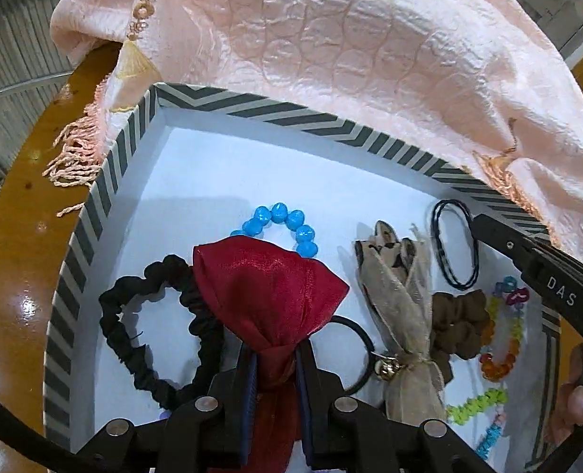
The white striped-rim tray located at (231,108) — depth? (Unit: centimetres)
15.2 centimetres
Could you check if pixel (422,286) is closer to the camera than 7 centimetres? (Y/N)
N
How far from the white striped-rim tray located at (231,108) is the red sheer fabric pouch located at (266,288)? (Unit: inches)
4.2 inches
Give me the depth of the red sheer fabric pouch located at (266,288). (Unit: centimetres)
10.0 centimetres
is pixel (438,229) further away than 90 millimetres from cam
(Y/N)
Y
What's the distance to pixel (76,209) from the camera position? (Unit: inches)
5.6 inches
